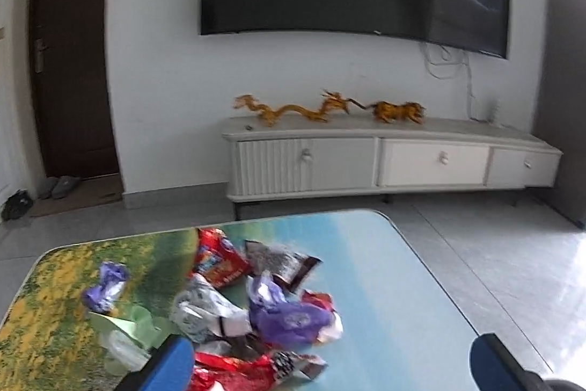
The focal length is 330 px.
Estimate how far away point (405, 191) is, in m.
1.523
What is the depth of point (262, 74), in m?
1.336
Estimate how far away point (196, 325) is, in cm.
25.8
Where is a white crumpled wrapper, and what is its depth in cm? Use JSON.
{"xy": [200, 310], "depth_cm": 25.6}
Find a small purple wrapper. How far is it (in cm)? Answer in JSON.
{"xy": [104, 289], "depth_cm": 30.8}
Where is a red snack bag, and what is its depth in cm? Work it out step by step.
Pixel: (219, 259)
Opposite edges: (197, 241), (233, 282)
Span in the image = √((233 - 197)² + (282 - 241)²) = 55 px
Actual span ≈ 6.2 cm
Depth = focal length · actual span / span in the image = 330 · 6.2 / 55 = 37.2 cm
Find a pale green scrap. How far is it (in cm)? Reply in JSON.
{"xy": [133, 329], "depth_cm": 23.9}
